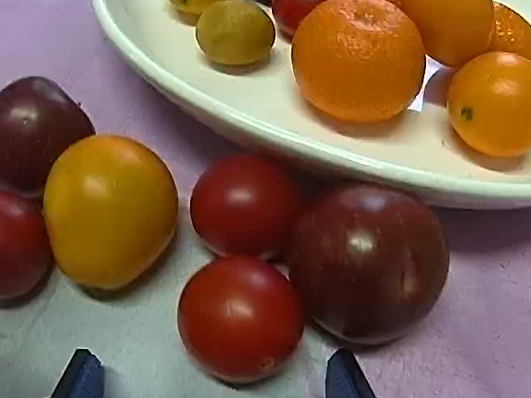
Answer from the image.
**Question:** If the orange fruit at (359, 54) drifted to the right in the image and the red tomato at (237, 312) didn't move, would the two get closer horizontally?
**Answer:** no

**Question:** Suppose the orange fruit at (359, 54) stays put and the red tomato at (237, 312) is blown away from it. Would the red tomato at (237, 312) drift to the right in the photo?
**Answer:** no

